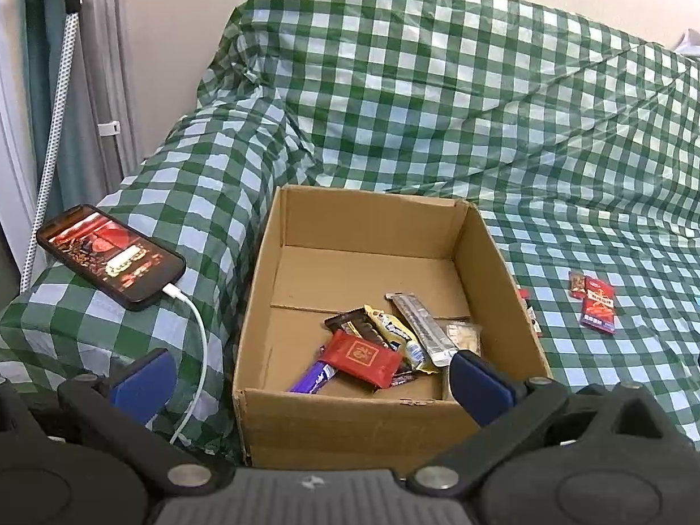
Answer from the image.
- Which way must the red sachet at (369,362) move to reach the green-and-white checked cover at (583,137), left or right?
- Right
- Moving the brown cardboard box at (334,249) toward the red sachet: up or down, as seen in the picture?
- Down
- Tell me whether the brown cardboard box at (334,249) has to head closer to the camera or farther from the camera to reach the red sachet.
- Closer
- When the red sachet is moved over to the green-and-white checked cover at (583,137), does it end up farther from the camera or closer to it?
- Farther
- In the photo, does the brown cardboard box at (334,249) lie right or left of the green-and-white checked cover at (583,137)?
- Left
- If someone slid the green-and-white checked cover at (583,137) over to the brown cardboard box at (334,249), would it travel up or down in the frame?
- Down
